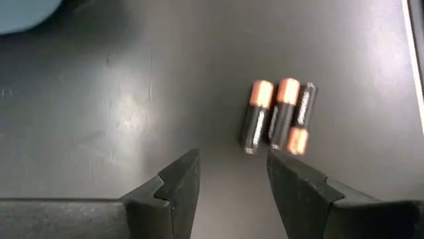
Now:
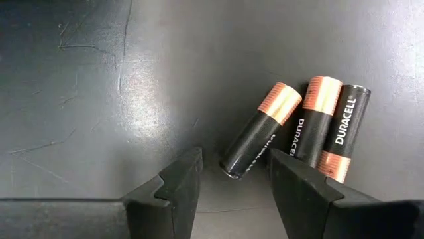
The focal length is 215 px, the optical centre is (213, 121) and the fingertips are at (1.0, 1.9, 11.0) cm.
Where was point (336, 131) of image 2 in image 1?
[298, 115]
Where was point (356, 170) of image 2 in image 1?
[314, 141]
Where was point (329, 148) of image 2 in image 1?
[294, 125]
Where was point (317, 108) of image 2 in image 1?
[285, 100]
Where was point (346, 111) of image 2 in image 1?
[304, 102]
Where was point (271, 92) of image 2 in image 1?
[256, 88]
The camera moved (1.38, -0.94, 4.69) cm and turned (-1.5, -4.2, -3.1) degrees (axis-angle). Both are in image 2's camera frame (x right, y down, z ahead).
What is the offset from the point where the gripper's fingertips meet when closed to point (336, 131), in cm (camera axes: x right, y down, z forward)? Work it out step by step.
Same point in image 1: (298, 115)
Lens distortion: small
With the camera's turn undone = (298, 115) rotated by (1.5, 4.2, 3.1) degrees = (317, 114)
Shift in x = 317 - 336 = -19 px
Pixels from centre = 317 - 213 = 104 px
Depth = (focal length * move right - pixels from centre * move ahead) / shift = (215 * 1.38 - 104 * 4.69) / (-19) = (296.7 - 487.76) / (-19) = -191.06 / (-19) = 10.1 cm
Right of the camera = (x - centre x) * depth / focal length = (336 - 213) * 10.1 / 215 = 5.8 cm
Down from the camera = (y - centre y) * depth / focal length = (131 - 121) * 10.1 / 215 = 0.5 cm
Offset = (right, down, depth) - fingertips = (5.8, 0.5, 10.1) - (1.0, 1.9, 11.0) = (4.8, -1.4, -0.9) cm
If I closed now, would that point be between the fingertips? maybe
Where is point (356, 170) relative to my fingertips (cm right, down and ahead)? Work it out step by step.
Same point in image 1: (314, 141)
Lens distortion: small
With the camera's turn undone = (314, 141) rotated by (1.5, 4.2, 3.1) degrees = (333, 142)
Shift in y = 142 - 170 = -28 px
Pixels from centre = 142 - 121 = 21 px
Depth = (focal length * move down - pixels from centre * move ahead) / shift = (215 * (-0.94) - 21 * 4.69) / (-28) = (-202.1 - 98.49) / (-28) = -300.59 / (-28) = 10.7 cm
Right of the camera = (x - centre x) * depth / focal length = (356 - 213) * 10.7 / 215 = 7.1 cm
Down from the camera = (y - centre y) * depth / focal length = (170 - 121) * 10.7 / 215 = 2.4 cm
Offset = (right, down, depth) - fingertips = (7.1, 2.4, 10.7) - (1.0, 1.9, 11.0) = (6.1, 0.5, -0.3) cm
If I closed now, would that point be between the fingertips? no
